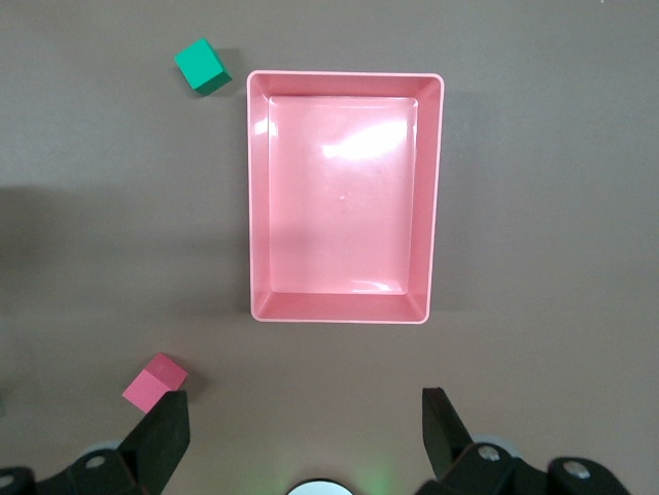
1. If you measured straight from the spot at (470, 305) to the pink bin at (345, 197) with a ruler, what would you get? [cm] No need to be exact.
27 cm
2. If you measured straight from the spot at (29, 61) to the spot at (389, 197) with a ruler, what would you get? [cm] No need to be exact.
56 cm
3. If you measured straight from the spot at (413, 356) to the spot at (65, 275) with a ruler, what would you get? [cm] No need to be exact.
58 cm
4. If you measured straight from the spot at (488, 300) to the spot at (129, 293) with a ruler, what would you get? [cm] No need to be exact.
58 cm
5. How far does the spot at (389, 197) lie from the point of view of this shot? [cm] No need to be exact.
61 cm
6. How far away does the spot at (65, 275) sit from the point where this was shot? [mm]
635 mm
